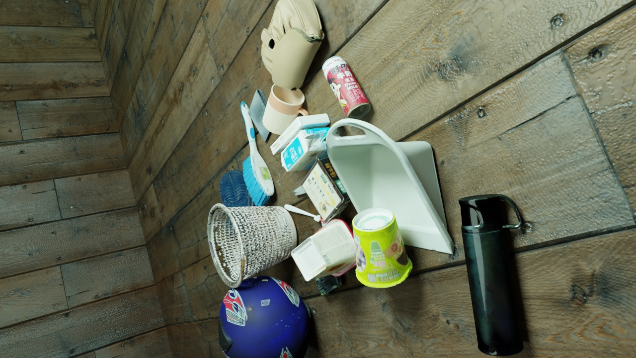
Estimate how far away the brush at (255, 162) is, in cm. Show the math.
Edges: (240, 102), (272, 196)
Real size across the view: about 29.2 cm
Apparent size = sqrt((272 - 240)^2 + (196 - 102)^2) = 99 px
Focal length: about 460 px
Depth = focal length * real size / apparent size = 460 * 29.2 / 99 = 135.7 cm
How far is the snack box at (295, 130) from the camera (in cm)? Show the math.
Edges: (270, 147), (327, 115)
Real size across the view: about 15.8 cm
Apparent size = sqrt((327 - 270)^2 + (147 - 115)^2) = 65 px
Depth = focal length * real size / apparent size = 460 * 15.8 / 65 = 111.8 cm
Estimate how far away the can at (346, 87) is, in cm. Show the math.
Edges: (329, 58), (362, 117)
Real size across the view: about 14.2 cm
Apparent size = sqrt((362 - 329)^2 + (117 - 58)^2) = 68 px
Depth = focal length * real size / apparent size = 460 * 14.2 / 68 = 96.1 cm
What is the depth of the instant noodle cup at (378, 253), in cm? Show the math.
Edges: (382, 208), (382, 288)
Real size across the view: about 15.2 cm
Apparent size = 288 - 208 = 80 px
Depth = focal length * real size / apparent size = 460 * 15.2 / 80 = 87.4 cm
